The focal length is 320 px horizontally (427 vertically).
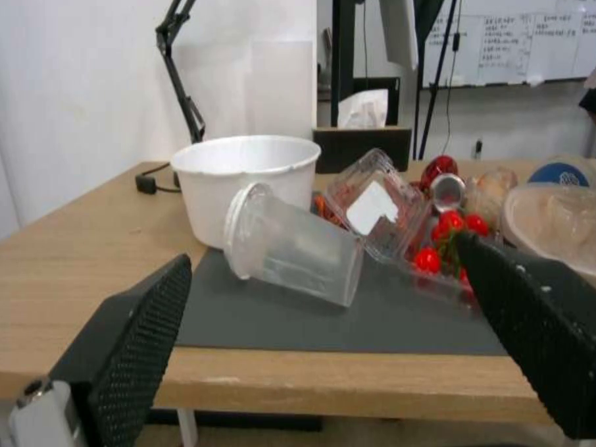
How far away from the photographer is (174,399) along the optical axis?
0.824ft

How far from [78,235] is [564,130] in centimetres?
348.5

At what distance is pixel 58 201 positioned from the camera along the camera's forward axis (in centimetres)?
92.0

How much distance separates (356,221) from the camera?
0.369 meters

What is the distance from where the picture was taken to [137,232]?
49.0 cm

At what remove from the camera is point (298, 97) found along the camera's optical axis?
0.762 meters

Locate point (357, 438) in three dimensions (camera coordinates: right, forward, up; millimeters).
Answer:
(197, 1055, -533)

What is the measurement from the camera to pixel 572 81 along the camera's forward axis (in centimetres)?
241.8

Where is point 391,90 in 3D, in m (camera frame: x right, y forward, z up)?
(0.737, 2.547, 0.783)

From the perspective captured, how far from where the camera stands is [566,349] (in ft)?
0.236

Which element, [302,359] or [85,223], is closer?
[302,359]

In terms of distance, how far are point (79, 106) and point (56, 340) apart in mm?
729

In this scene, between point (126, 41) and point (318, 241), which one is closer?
point (318, 241)

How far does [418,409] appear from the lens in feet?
0.779

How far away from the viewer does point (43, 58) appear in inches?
32.01

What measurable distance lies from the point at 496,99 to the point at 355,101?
252.5 centimetres

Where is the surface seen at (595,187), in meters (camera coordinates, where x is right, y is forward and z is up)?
(0.373, 0.402, 0.034)

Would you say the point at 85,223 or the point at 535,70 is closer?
the point at 85,223

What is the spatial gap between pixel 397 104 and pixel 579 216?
2347 mm

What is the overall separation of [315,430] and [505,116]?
8.688 feet

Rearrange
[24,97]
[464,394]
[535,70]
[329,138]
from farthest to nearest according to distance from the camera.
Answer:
[535,70], [24,97], [329,138], [464,394]

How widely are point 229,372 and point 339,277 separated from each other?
115 mm

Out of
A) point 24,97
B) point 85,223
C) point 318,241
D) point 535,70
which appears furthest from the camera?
point 535,70
